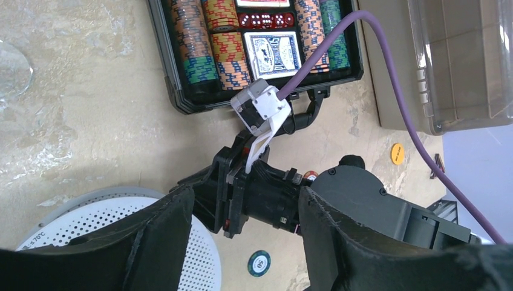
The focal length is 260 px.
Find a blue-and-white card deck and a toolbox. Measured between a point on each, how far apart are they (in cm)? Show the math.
Blue-and-white card deck: at (273, 48), depth ~ 37.2 cm
Toolbox: at (198, 96), depth ~ 30.6 cm
Difference in the image plane ~ 12.2 cm
Depth difference = 37.2 - 30.6 = 6.6 cm
Distance = sqrt(difference in the image plane**2 + depth difference**2) = sqrt(12.2**2 + 6.6**2) = 13.9 cm
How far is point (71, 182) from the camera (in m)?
0.273
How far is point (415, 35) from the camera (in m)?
0.416
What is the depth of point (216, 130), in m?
0.358
